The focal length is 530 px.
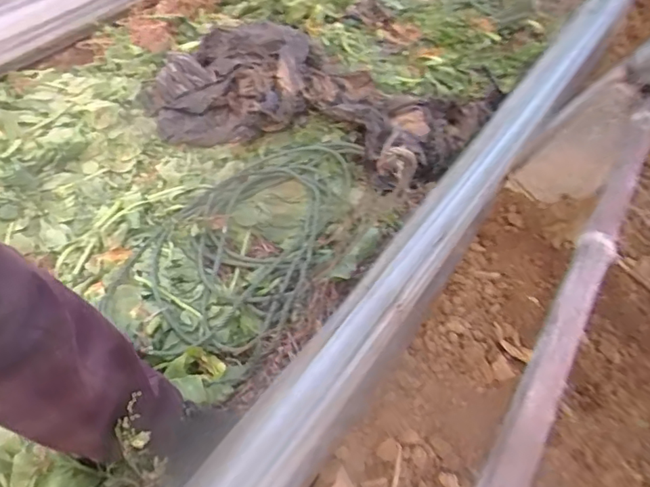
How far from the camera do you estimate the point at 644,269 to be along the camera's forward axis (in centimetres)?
79.5

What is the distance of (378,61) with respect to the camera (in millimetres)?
1278

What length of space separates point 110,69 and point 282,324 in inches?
33.23

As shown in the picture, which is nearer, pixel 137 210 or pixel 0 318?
pixel 0 318

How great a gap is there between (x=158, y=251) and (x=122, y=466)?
0.362 metres

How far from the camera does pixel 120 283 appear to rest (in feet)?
2.833

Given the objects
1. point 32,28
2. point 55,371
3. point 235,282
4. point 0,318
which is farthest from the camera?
point 32,28

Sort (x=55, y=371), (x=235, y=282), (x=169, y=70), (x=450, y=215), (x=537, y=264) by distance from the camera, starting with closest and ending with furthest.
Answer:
(x=55, y=371) → (x=450, y=215) → (x=537, y=264) → (x=235, y=282) → (x=169, y=70)

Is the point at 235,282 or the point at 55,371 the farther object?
the point at 235,282

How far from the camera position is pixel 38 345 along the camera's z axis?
1.358 ft

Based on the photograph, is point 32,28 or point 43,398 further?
point 32,28

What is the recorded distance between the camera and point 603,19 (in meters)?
1.235

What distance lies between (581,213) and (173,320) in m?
0.633

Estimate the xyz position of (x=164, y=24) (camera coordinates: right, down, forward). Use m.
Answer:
(-0.405, -0.553, 1.339)

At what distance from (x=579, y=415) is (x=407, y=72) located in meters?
0.890

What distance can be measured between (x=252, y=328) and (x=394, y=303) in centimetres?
36.0

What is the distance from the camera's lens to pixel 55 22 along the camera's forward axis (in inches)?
54.95

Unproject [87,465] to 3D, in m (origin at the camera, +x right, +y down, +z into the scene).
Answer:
(-0.295, 0.276, 0.661)

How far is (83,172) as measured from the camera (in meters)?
1.086

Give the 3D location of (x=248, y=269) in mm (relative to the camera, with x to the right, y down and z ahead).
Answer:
(-133, 45, 919)

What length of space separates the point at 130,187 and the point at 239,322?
16.29 inches

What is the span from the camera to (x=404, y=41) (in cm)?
137.5

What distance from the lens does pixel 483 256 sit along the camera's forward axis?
79.9 cm
